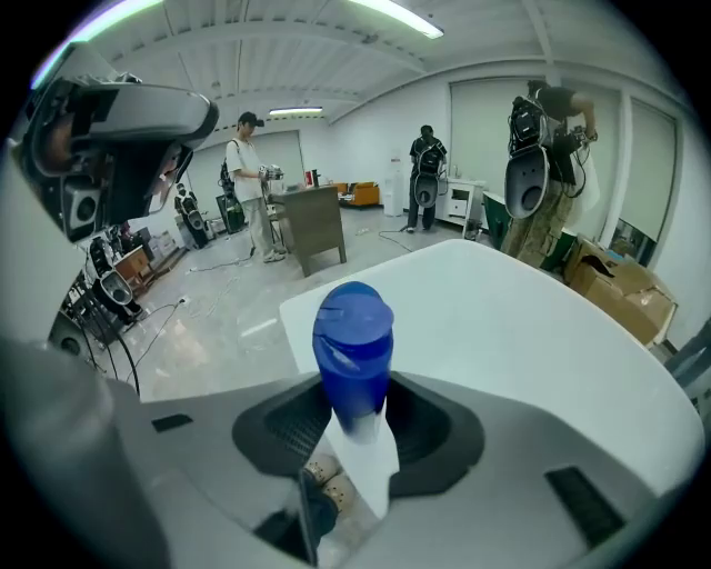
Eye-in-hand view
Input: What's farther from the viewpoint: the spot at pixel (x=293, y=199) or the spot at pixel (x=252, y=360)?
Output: The spot at pixel (x=293, y=199).
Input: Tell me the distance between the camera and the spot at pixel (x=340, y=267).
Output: 6.0 ft.
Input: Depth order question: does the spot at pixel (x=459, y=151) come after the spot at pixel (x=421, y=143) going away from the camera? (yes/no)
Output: Yes.
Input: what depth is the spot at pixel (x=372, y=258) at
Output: 6.4 ft.
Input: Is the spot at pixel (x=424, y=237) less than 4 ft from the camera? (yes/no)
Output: No.
